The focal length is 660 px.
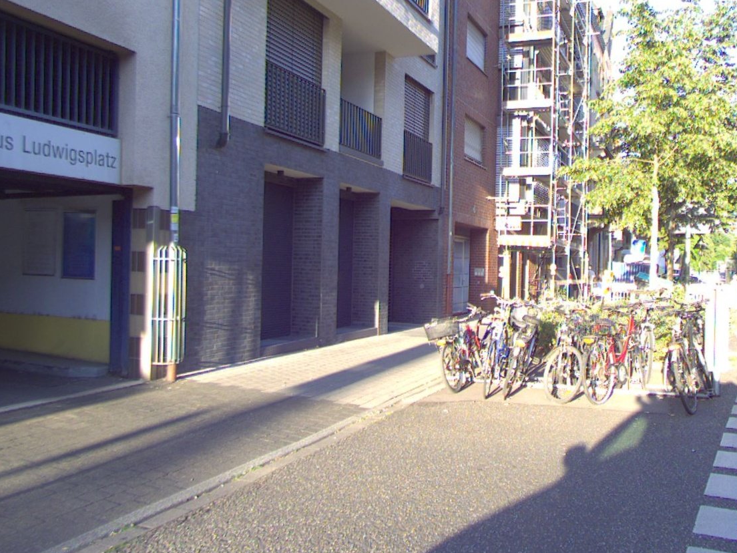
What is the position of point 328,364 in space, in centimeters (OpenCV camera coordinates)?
(-54, 120, 955)

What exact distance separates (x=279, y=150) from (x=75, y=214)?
3.00 metres

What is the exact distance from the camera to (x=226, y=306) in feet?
31.2

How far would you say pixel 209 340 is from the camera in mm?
9241

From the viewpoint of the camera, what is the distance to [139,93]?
26.4ft

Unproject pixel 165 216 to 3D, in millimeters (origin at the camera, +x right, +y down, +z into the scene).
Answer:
(-2453, -705, 8400)

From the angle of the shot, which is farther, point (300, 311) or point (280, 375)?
point (300, 311)

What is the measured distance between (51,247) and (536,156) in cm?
1554

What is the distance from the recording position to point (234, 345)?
9.67 meters

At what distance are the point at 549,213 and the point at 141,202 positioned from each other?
1700cm

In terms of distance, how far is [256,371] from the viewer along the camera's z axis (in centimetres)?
903

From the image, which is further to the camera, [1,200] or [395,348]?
[395,348]

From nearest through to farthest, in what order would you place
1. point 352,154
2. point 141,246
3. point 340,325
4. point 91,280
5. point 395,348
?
1. point 141,246
2. point 91,280
3. point 395,348
4. point 352,154
5. point 340,325

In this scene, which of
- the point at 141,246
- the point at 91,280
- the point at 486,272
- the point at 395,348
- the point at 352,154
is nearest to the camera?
the point at 141,246

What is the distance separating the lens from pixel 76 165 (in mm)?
7506

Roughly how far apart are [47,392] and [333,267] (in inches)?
216

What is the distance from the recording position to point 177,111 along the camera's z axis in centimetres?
831

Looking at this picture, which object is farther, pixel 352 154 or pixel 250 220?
pixel 352 154

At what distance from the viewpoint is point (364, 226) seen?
45.8 feet

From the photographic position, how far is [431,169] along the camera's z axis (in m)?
16.3

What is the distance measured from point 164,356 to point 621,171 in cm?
833

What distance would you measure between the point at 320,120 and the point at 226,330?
4104 mm

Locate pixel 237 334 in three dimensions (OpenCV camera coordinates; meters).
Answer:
(-1.83, 0.79, 9.74)
